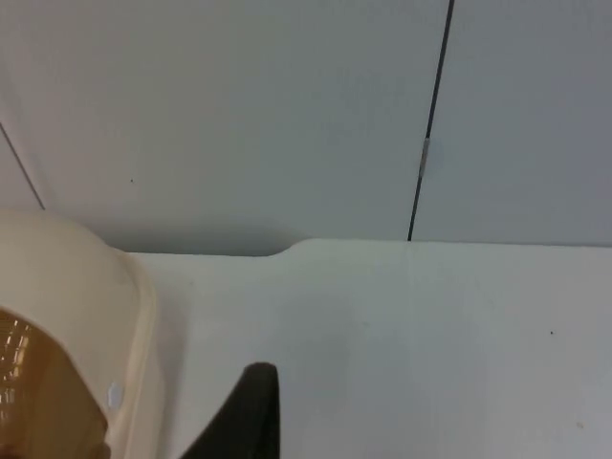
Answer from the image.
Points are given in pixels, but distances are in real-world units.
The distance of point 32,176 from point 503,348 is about 0.50 metres.
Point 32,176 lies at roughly 0.61 metres from the camera.
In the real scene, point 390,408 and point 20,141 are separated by 0.43 metres, point to point.
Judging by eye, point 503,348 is 0.56 metres from the camera.
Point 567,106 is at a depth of 0.50 metres.
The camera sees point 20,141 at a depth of 0.57 metres.
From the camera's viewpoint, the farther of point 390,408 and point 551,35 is point 390,408.
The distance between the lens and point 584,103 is 0.49 metres.
